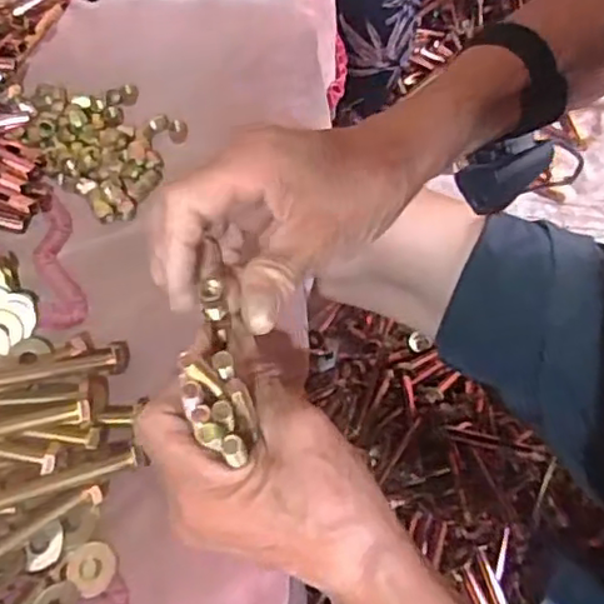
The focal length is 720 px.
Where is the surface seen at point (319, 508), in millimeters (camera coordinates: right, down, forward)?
(7, 87, 336)

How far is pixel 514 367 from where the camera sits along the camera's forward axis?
602 mm

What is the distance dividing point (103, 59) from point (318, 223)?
293 millimetres

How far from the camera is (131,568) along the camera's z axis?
0.382 meters

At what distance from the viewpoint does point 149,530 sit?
0.385 m

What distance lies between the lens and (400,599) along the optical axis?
0.334 metres

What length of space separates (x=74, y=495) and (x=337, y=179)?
8.28 inches

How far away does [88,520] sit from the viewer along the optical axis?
397 mm

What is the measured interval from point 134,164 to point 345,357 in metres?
0.446

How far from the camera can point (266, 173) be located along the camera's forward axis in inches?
12.79

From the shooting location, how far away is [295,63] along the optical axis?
0.540 meters

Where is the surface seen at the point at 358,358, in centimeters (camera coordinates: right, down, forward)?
(6.5, 5.9, 86.8)

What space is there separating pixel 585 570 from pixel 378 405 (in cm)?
23.6

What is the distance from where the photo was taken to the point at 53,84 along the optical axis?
0.516 metres

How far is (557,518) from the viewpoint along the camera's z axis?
73.8cm

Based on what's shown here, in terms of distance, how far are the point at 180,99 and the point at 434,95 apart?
0.749 ft

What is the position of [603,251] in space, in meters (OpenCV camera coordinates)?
(0.245, -0.044, 0.593)
